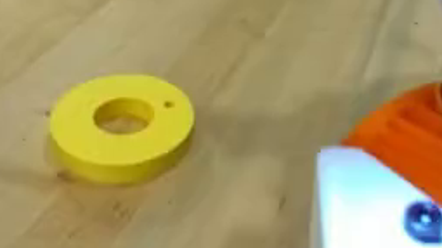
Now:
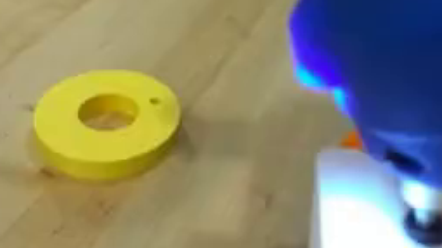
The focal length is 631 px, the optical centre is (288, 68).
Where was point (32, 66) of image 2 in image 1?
[48, 72]
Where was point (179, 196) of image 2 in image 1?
[193, 199]
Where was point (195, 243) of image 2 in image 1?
[209, 245]
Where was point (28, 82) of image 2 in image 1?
[45, 87]
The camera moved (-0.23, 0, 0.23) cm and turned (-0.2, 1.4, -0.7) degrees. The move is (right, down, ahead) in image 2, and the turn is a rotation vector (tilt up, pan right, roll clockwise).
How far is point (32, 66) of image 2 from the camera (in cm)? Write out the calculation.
In image 1: (48, 72)
Lens distortion: small
With the camera's turn undone = (48, 72) rotated by (0.2, -1.4, 0.7) degrees = (30, 67)
Disparity in x = 30 - 32 = -2 px, too small to triangulate
Depth by eye ≈ 45.2 cm
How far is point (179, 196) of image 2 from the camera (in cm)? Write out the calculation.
In image 1: (193, 199)
Lens distortion: small
With the camera's turn undone = (193, 199) rotated by (0.2, -1.4, 0.7) degrees = (176, 196)
Disparity in x = 176 - 179 = -3 px, too small to triangulate
Depth by eye ≈ 36.8 cm
